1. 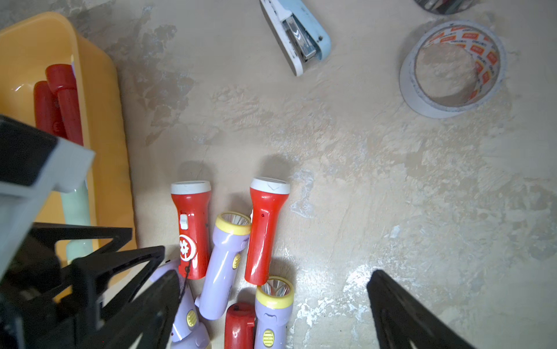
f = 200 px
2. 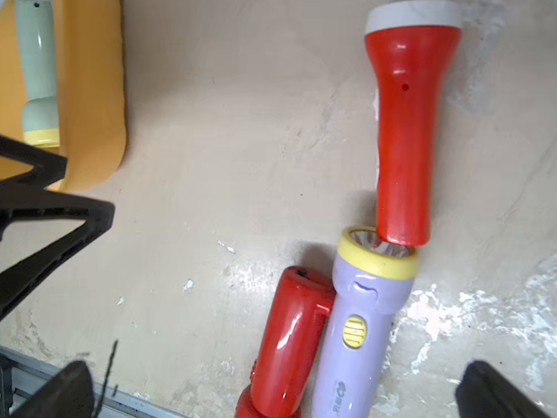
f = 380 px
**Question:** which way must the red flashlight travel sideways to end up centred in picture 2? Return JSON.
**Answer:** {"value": "left"}

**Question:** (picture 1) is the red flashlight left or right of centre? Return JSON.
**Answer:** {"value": "left"}

